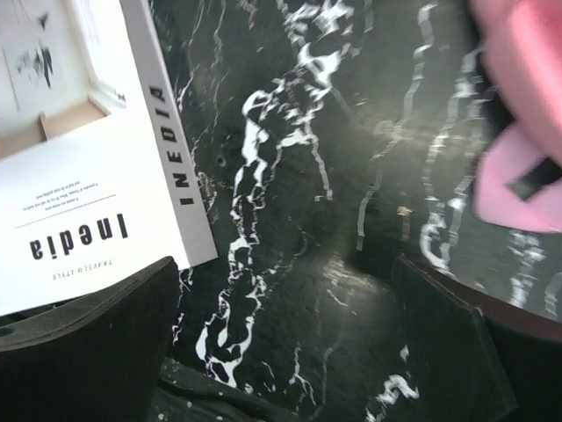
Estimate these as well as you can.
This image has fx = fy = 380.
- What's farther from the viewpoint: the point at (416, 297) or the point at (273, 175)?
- the point at (273, 175)
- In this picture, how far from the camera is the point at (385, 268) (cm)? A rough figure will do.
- 25 centimeters
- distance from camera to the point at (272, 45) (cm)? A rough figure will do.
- 26 centimeters
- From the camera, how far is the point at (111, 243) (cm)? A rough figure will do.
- 26 centimeters
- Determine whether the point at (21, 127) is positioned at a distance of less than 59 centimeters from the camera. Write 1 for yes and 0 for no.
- 1
